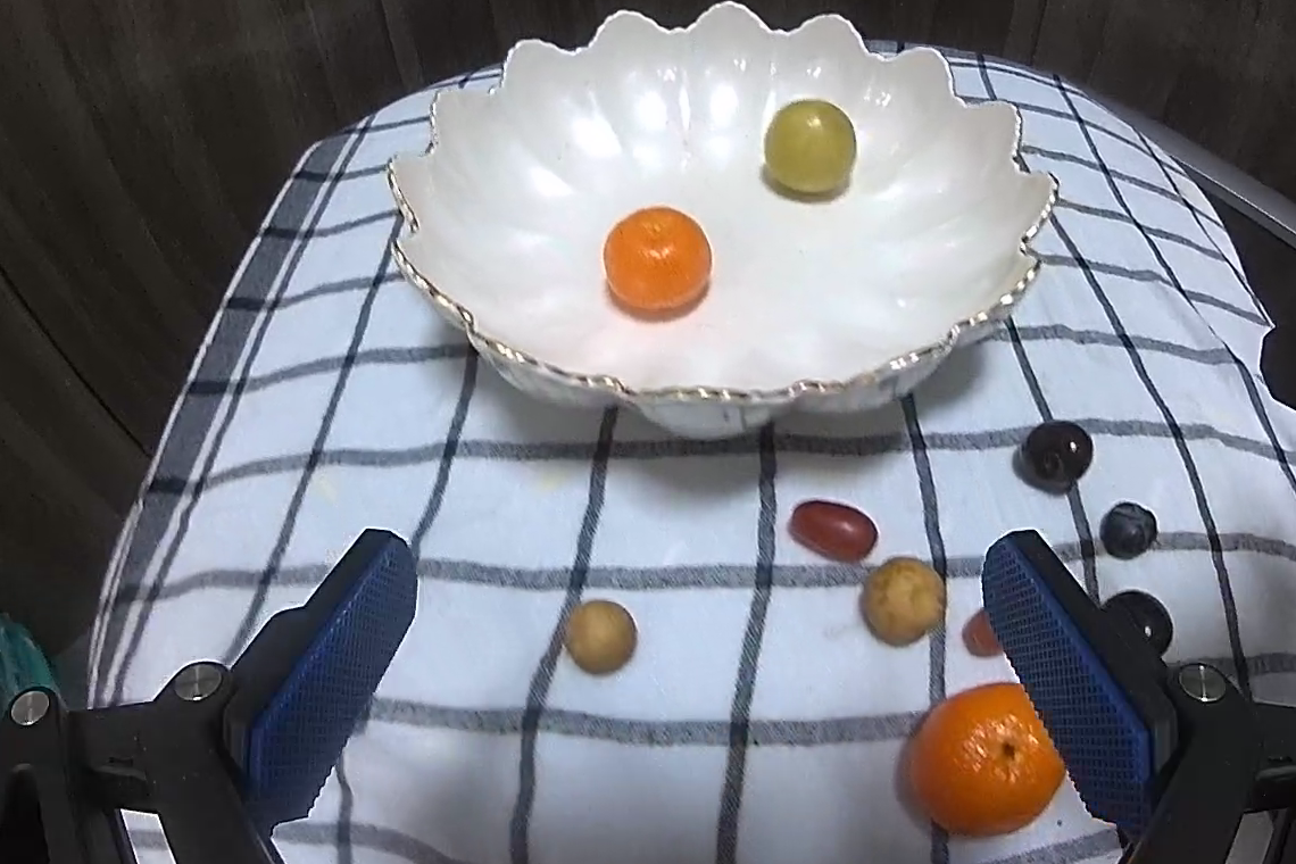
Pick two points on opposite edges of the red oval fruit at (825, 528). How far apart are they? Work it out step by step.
Actual span ≈ 3.0 cm
Endpoints: (789, 520), (876, 541)
Apparent span = √((876 - 789)² + (541 - 520)²) = 89 px
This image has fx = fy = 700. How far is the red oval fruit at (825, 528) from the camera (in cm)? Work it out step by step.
Depth = focal length · actual span / apparent span = 700 · 3.0 / 89 = 23.6 cm
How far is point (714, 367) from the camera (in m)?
0.275
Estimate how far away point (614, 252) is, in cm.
28.0
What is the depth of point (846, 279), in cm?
30.9
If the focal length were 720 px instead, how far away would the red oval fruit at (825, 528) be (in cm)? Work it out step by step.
Depth = focal length · actual span / apparent span = 720 · 3.0 / 89 = 24.3 cm
